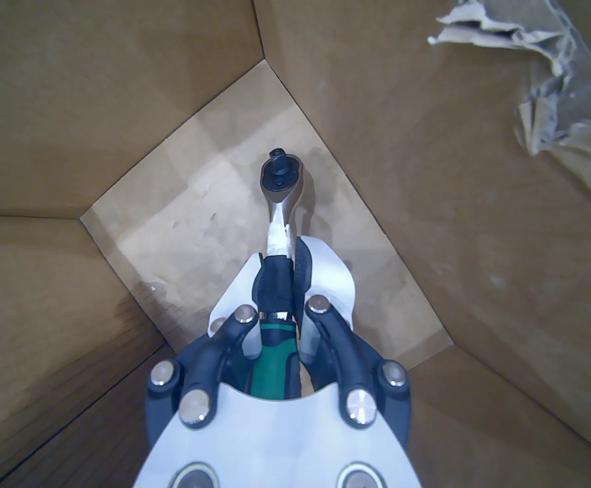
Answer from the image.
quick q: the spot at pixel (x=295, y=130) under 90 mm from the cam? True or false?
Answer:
false
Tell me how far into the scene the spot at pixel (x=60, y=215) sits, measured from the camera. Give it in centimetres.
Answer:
17.3
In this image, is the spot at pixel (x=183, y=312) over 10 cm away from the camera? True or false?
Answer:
true
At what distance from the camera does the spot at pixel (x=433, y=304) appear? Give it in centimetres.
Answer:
18.2
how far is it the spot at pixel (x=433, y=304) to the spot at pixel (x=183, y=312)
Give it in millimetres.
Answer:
216
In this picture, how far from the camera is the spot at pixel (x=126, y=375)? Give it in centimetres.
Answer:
16.5
